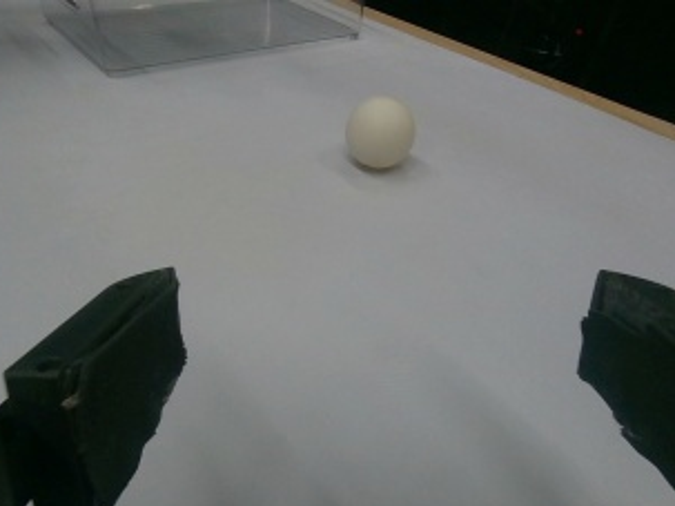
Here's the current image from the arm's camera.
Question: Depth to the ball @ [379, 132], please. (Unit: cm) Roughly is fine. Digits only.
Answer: 26

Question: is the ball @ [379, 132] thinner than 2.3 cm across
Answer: no

